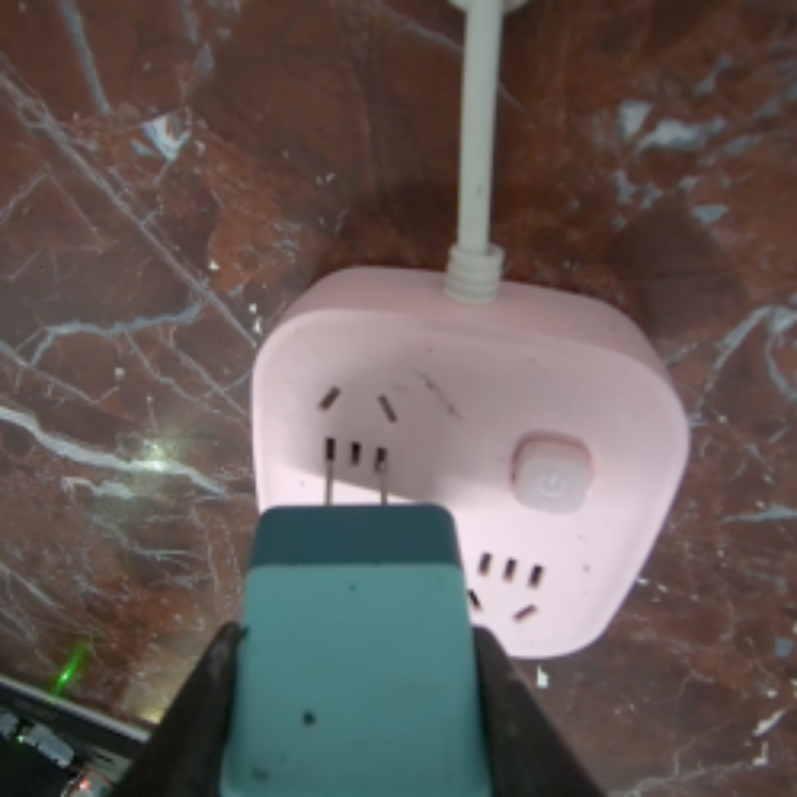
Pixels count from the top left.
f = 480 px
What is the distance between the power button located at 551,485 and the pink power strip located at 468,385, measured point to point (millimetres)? ~28 mm.
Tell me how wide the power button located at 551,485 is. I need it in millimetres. ~16 mm.
